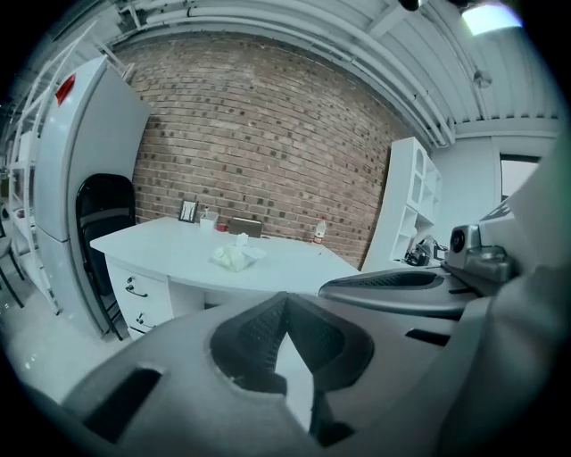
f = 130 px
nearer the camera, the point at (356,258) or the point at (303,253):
The point at (303,253)
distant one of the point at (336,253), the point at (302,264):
The point at (336,253)
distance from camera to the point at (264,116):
0.789 meters
